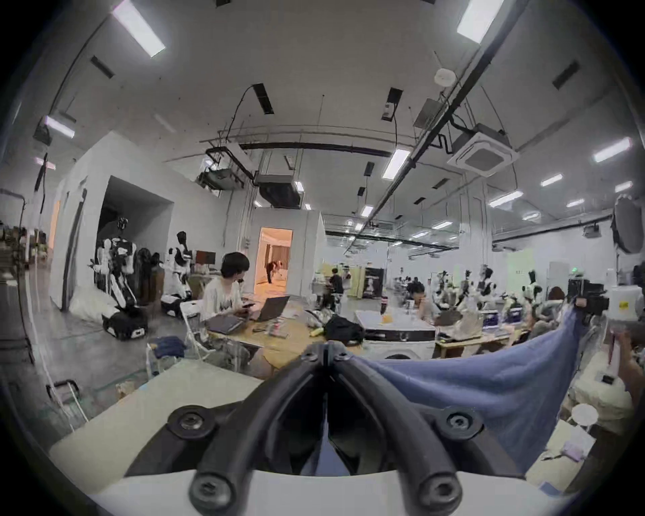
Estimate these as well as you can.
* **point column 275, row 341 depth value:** 108.6 cm.
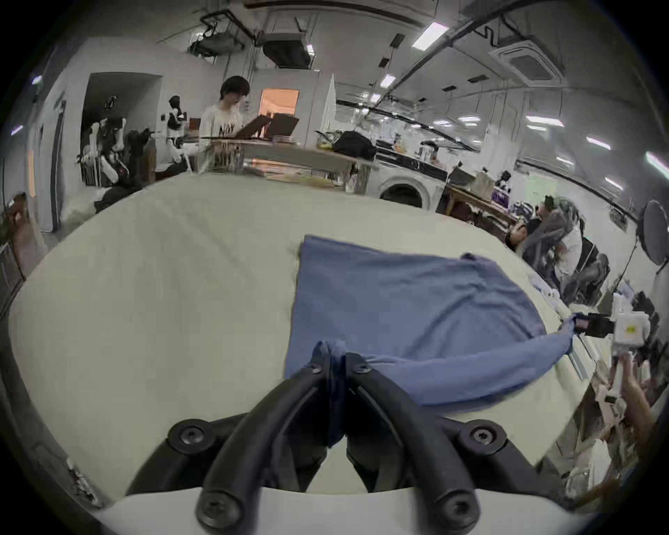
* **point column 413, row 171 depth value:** 119.4 cm.
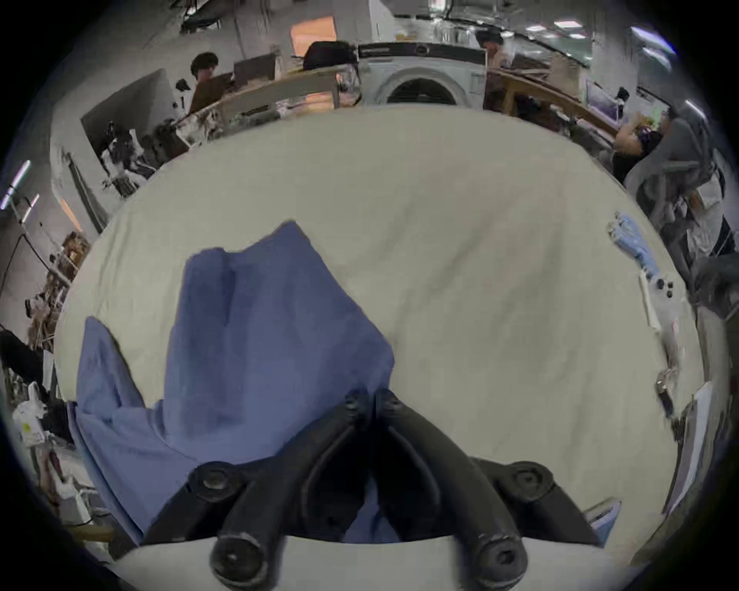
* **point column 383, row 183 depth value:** 23.5 cm.
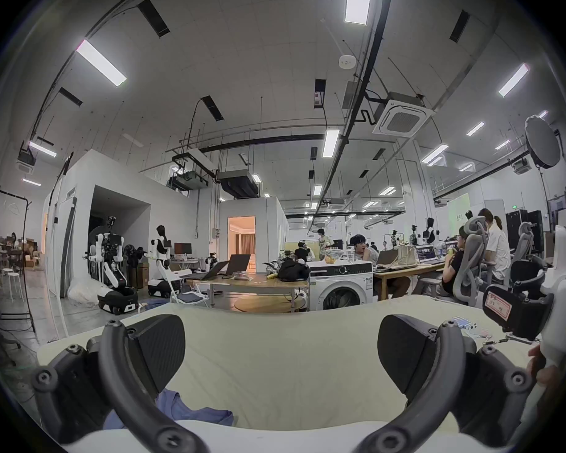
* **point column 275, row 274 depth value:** 154.0 cm.
